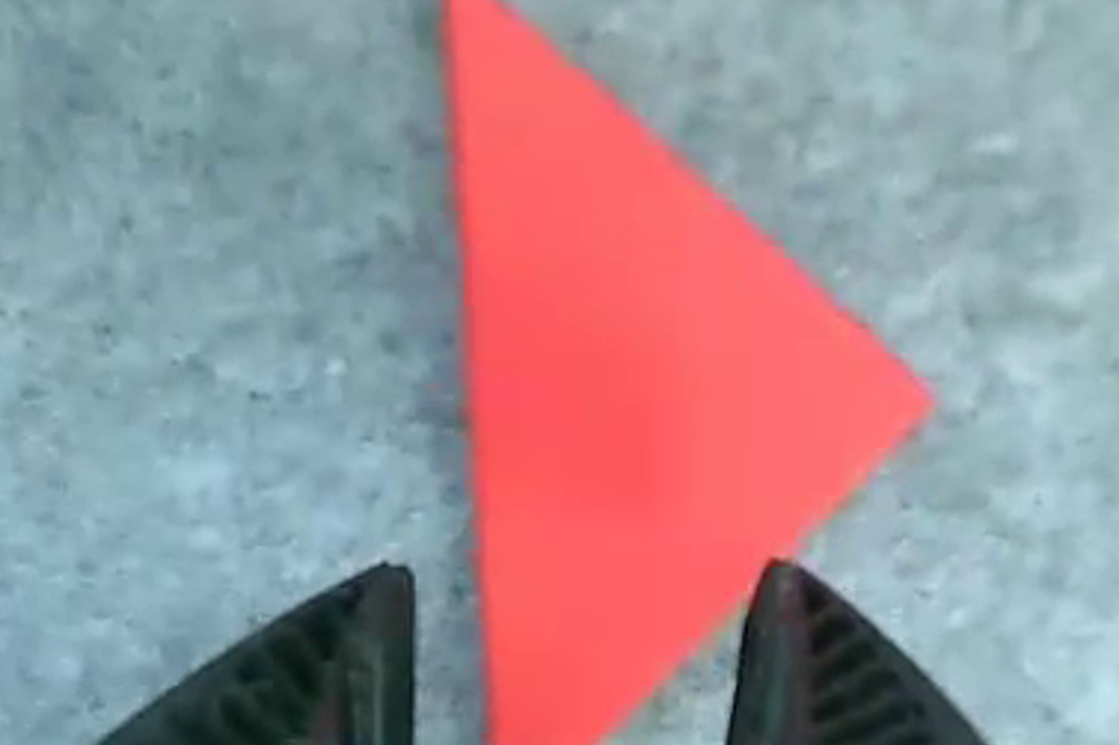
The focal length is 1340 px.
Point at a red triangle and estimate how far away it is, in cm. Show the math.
Pixel: (678, 405)
Opposite edges: (470, 396), (906, 369)
Apparent span = √((906 − 470)² + (396 − 369)²) = 437 px
Real span ≈ 4.7 cm
Distance from the camera = focal length × real span ÷ apparent span = 1340 × 4.7 ÷ 437 = 14.4 cm
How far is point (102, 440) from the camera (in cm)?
15.7
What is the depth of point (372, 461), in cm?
15.4
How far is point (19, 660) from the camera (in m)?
0.16
